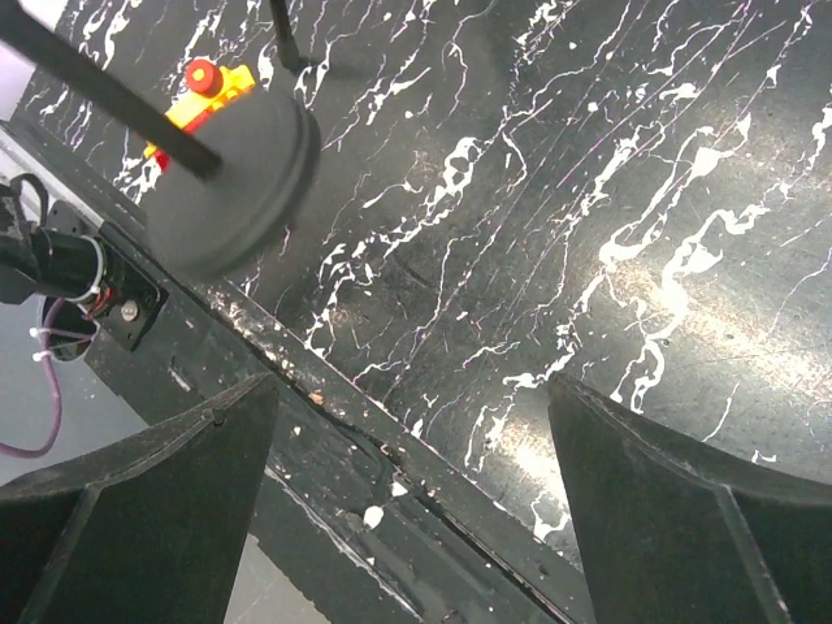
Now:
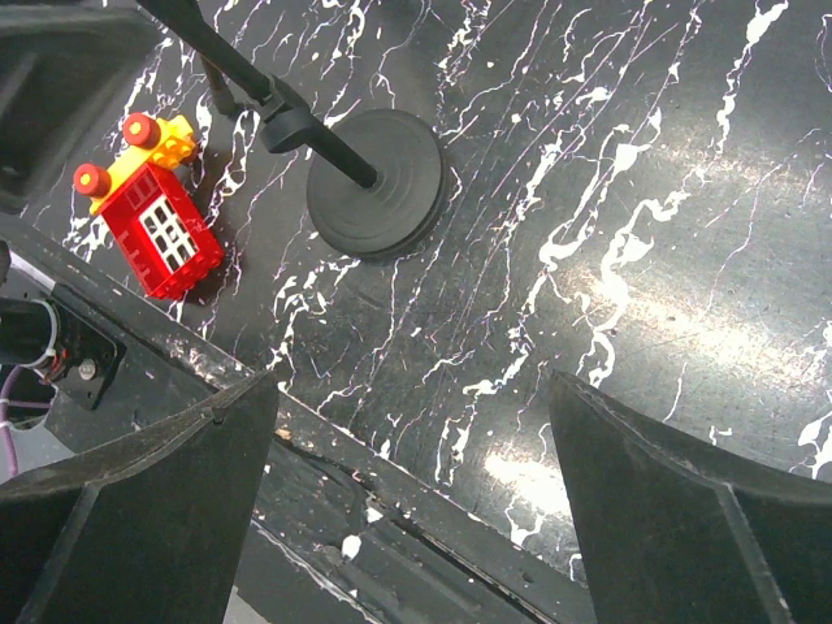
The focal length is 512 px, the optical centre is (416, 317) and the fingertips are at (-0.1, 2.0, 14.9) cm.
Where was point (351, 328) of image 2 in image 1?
[396, 303]
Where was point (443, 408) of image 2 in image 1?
[481, 396]
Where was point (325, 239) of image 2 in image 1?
[379, 210]
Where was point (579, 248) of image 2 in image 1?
[642, 252]
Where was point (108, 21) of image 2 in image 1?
out of view
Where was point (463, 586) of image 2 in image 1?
[479, 570]
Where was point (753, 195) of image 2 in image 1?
out of view
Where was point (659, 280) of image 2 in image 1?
[723, 295]
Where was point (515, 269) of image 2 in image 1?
[572, 265]
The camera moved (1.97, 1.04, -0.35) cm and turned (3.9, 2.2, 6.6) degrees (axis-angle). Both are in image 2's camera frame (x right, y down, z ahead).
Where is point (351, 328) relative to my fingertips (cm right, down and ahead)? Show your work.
Same point in image 1: (396, 303)
Lens distortion: small
Corrected for the turn = (396, 303) rotated by (-3.9, -2.2, -6.6) degrees = (377, 341)
Disparity in x = 377 - 351 = 26 px
Pixels from centre = 377 - 416 = -39 px
Depth = (focal length * move right - pixels from centre * move ahead) / disparity = (512 * 1.97 - (-39) * (-0.35)) / 26 = (1008.64 - 13.65) / 26 = 994.99 / 26 = 38.3 cm
Right of the camera = (x - centre x) * depth / focal length = (351 - 416) * 38.3 / 512 = -4.9 cm
Down from the camera = (y - centre y) * depth / focal length = (328 - 317) * 38.3 / 512 = 0.8 cm
Offset = (right, down, depth) - fingertips = (-4.9, 0.8, 38.3) - (-0.1, 2.0, 14.9) = (-4.8, -1.2, 23.4) cm
Between the fingers? no
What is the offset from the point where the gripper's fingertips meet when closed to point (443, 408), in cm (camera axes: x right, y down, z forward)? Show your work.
Same point in image 1: (481, 396)
Lens distortion: small
Corrected for the turn = (481, 396) rotated by (-3.9, -2.2, -6.6) degrees = (473, 425)
Disparity in x = 473 - 443 = 30 px
Pixels from centre = 473 - 416 = 57 px
Depth = (focal length * move right - pixels from centre * move ahead) / disparity = (512 * 1.97 - 57 * (-0.35)) / 30 = (1008.64 - (-19.95)) / 30 = 1028.59 / 30 = 34.3 cm
Right of the camera = (x - centre x) * depth / focal length = (443 - 416) * 34.3 / 512 = 1.8 cm
Down from the camera = (y - centre y) * depth / focal length = (408 - 317) * 34.3 / 512 = 6.1 cm
Offset = (right, down, depth) - fingertips = (1.8, 6.1, 34.3) - (-0.1, 2.0, 14.9) = (1.9, 4.1, 19.4) cm
Between the fingers? no
